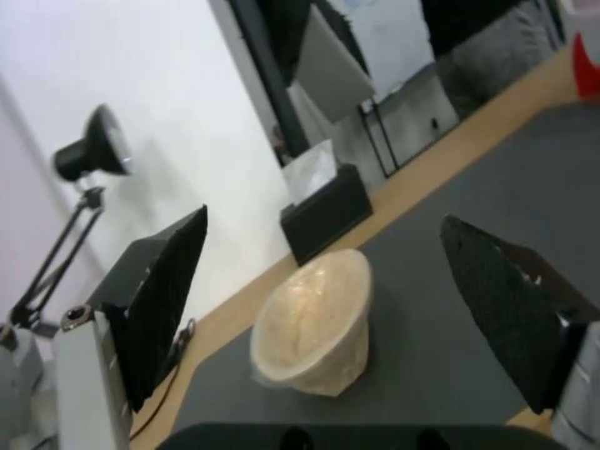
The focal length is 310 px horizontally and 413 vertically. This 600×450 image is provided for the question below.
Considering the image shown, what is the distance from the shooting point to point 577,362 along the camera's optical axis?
0.068 m

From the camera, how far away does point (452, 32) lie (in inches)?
43.41

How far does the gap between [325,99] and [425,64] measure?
1195 millimetres

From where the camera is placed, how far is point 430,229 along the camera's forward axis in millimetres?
469

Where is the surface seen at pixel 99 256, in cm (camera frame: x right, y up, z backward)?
(-54.6, -6.0, -82.3)

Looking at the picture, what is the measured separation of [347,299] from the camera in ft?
1.207

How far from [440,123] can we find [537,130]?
2537 mm

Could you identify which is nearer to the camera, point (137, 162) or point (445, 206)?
point (445, 206)

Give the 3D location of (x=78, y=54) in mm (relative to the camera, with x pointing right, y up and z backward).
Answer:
(-553, 326, -752)

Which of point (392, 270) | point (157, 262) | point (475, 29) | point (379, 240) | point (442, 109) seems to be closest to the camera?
point (157, 262)

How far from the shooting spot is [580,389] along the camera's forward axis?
0.215 ft

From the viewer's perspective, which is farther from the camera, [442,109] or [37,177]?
[442,109]

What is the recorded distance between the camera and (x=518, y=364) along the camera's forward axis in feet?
0.274

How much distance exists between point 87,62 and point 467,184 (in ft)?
2.921

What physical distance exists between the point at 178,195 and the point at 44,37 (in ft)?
1.396

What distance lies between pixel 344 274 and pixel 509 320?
301mm

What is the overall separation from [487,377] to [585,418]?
0.204m

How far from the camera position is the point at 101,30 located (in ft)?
2.452

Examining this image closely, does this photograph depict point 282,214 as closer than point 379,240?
No

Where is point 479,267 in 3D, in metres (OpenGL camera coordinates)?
(0.058, -0.010, -0.098)

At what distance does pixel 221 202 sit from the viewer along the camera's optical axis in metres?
0.819

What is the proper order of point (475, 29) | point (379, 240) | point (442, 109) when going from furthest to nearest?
point (442, 109) > point (475, 29) > point (379, 240)

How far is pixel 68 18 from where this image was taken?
740mm
